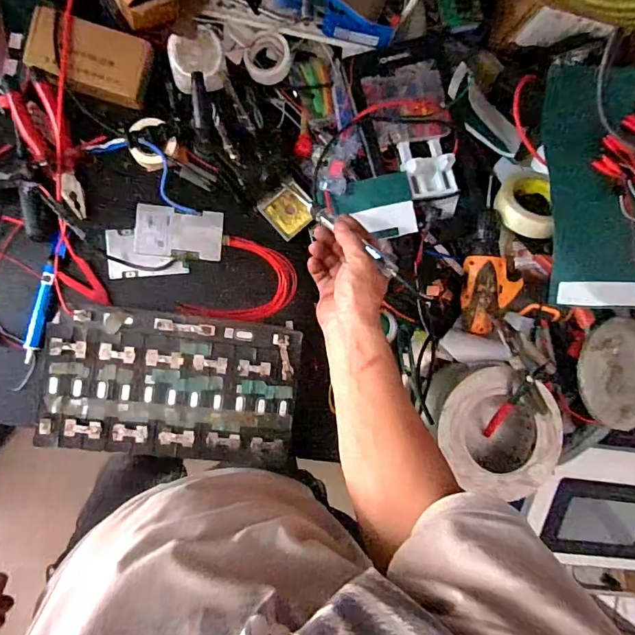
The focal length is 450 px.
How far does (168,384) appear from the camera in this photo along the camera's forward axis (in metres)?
0.559

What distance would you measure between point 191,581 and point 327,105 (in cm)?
62.0

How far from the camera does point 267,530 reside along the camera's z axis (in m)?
0.371

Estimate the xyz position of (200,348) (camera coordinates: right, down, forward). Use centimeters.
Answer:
(-14.7, 3.9, 56.3)

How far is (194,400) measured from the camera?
564 mm

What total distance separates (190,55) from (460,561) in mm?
647

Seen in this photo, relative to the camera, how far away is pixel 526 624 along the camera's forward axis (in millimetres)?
281

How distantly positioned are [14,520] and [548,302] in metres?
1.546

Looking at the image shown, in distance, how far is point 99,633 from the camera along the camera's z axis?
0.275 m

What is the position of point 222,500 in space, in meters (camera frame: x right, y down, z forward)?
(-0.087, 0.168, 0.411)

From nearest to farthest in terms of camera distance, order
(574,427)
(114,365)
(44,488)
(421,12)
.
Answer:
(114,365) < (421,12) < (574,427) < (44,488)

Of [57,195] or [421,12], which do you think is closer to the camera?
[57,195]

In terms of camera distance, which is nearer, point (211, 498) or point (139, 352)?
point (211, 498)

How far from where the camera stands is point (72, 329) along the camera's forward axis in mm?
540

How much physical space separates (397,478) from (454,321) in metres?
0.349

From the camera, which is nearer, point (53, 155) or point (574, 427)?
point (53, 155)

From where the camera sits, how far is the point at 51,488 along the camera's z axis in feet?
4.527

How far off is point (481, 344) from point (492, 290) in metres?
0.083

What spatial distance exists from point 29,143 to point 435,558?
686 millimetres

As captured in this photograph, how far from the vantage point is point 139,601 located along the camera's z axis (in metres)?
0.295

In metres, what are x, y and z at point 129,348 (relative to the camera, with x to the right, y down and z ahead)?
(-0.231, 0.038, 0.547)

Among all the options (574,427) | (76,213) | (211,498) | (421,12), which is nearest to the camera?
(211,498)

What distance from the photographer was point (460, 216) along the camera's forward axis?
0.711m
